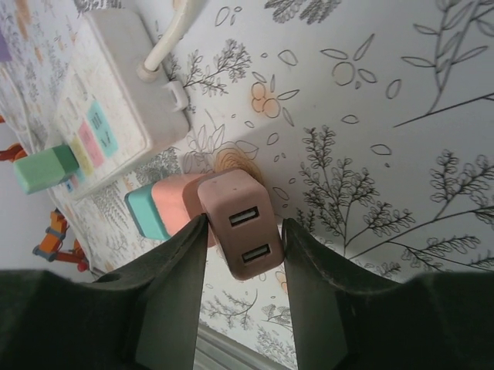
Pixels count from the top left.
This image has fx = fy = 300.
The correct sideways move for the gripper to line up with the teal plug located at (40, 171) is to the left.
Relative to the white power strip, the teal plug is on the left in the image.
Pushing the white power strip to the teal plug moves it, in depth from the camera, farther
